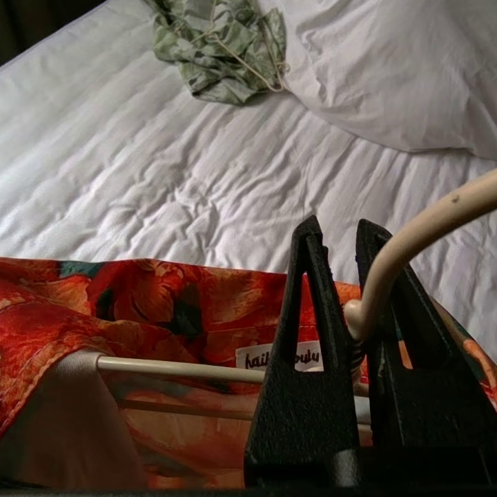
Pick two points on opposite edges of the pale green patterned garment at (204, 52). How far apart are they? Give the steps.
Actual size ~ 28.3 cm
Edge pixels: (154, 52), (284, 52)
Size in the image = 284 - 154 = 130 px
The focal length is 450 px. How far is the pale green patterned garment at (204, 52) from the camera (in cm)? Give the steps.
Distance from the camera = focal length * actual size / size in the image = 450 * 28.3 / 130 = 98.0 cm
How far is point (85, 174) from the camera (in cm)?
77.5
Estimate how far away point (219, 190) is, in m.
0.818
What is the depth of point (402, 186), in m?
0.908
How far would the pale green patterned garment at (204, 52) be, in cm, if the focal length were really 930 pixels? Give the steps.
Distance from the camera = focal length * actual size / size in the image = 930 * 28.3 / 130 = 202.5 cm
